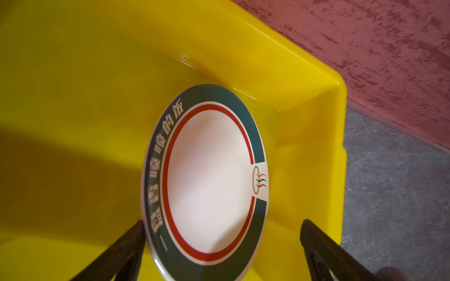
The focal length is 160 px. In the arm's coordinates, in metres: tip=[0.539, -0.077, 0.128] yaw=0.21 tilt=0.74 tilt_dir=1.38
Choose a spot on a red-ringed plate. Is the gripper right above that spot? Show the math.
Red-ringed plate: at (209, 177)
Spot straight below the gripper: (202, 212)
Offset right in the picture ≈ 0.007 m
Offset up in the picture ≈ 0.028 m
Picture right, in the arm's axes = (cos(yaw), sin(yaw)) = (cos(0.21), sin(0.21)) = (0.978, 0.208)
Picture up, in the arm's axes = (-sin(yaw), cos(yaw)) = (-0.208, 0.978)
Move = offset right × picture right + offset up × picture up = 0.007 × (0.978, 0.208) + 0.028 × (-0.208, 0.978) = (0.001, 0.029) m
Target = tip + move = (0.539, -0.077) + (0.001, 0.029) = (0.540, -0.048) m
Distance to move = √(0.001² + 0.029²) = 0.029 m
Lined up (within 0.02 m)? 0.029 ≥ 0.02, so no
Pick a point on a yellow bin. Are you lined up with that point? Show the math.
Yellow bin: at (304, 97)
Spot straight below the gripper: (202, 212)
Offset right in the picture ≈ 0.132 m
Offset up in the picture ≈ 0.123 m
Picture right, in the arm's axes = (cos(yaw), sin(yaw)) = (cos(0.21), sin(0.21)) = (0.978, 0.208)
Picture up, in the arm's axes = (-sin(yaw), cos(yaw)) = (-0.208, 0.978)
Move = offset right × picture right + offset up × picture up = 0.132 × (0.978, 0.208) + 0.123 × (-0.208, 0.978) = (0.104, 0.148) m
Target = tip + move = (0.539, -0.077) + (0.104, 0.148) = (0.643, 0.071) m
Distance to move = √(0.104² + 0.148²) = 0.181 m
Lined up (within 0.02 m)? 0.181 ≥ 0.02, so no
